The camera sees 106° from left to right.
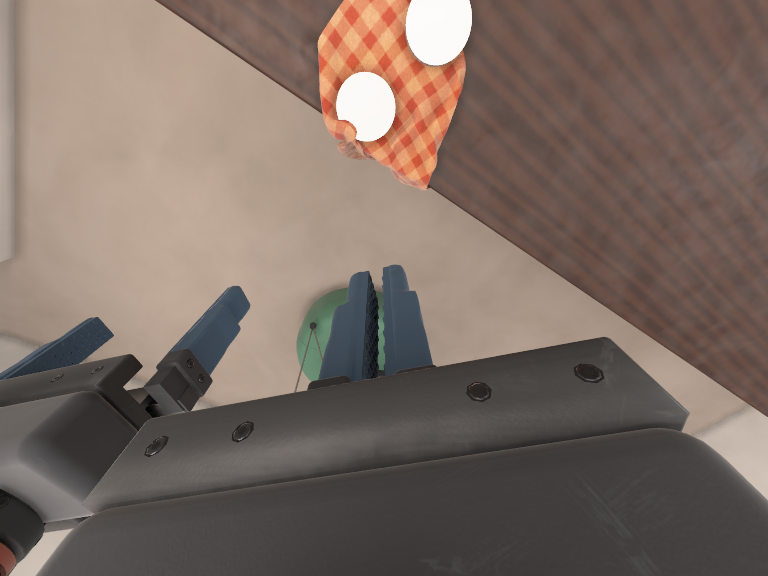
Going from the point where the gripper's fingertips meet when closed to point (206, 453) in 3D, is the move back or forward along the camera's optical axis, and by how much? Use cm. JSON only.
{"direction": "back", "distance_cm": 9.3}

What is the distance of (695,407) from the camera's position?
177.3 cm

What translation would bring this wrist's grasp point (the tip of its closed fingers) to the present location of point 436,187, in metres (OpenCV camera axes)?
(0.073, -0.135, 0.238)

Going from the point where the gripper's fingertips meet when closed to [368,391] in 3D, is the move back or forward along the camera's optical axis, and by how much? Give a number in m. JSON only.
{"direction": "back", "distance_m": 0.089}

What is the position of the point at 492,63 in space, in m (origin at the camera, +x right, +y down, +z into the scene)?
(0.122, -0.253, 0.325)

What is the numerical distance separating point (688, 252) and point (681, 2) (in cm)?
32.4

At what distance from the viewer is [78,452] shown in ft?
0.354

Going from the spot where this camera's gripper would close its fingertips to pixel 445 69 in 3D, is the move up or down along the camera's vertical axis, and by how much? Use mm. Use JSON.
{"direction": "up", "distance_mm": 245}

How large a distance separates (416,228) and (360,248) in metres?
0.248

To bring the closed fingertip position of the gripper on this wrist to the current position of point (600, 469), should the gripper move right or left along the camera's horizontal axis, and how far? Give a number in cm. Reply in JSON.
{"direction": "right", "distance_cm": 3.3}

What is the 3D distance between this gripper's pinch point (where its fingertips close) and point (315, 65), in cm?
31.0

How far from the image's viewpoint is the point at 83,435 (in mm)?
110

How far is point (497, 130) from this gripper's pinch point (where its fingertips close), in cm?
31.7

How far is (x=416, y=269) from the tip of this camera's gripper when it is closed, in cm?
113.4

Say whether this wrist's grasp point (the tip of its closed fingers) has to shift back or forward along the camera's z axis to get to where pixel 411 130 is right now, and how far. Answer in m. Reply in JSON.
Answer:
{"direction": "forward", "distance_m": 0.195}

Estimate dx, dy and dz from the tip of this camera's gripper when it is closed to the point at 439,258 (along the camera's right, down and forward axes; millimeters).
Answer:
(243, -126, 1097)

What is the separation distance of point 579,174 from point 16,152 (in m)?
1.720

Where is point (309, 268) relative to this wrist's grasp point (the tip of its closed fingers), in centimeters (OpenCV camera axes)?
(-32.5, -8.4, 111.1)

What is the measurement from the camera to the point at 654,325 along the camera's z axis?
51.4 centimetres

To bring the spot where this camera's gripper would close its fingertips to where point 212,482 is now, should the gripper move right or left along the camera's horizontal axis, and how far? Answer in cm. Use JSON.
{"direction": "left", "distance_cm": 3.0}
